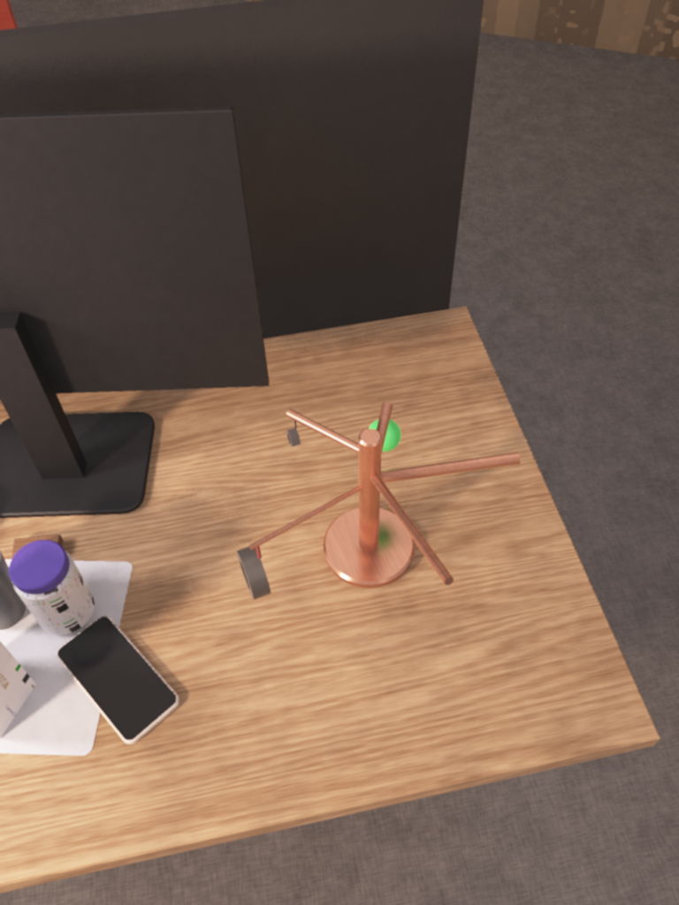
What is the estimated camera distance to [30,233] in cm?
79.4

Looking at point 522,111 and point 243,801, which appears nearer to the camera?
point 243,801

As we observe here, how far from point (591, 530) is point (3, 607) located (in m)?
1.478

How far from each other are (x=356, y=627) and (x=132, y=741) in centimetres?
27.4

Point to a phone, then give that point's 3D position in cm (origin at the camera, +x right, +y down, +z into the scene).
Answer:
[118,679], at (-24.7, 25.2, 89.8)

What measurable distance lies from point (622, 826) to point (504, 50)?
10.312 ft

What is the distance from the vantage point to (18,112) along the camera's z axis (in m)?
1.001

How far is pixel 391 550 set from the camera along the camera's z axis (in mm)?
986

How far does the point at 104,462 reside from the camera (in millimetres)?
1084

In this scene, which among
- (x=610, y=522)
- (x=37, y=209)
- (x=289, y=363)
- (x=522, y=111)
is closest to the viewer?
(x=37, y=209)

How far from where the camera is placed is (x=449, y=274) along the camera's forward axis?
1.353m

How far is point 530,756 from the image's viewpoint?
84.5cm

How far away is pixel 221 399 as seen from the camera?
1163 mm

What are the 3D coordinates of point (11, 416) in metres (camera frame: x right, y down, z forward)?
(-0.394, -0.043, 0.969)

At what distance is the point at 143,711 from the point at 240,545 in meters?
0.231

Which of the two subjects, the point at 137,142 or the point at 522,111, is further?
the point at 522,111

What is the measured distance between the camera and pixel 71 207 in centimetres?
77.2

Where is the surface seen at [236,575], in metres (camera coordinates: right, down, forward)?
(-0.126, 0.151, 0.985)
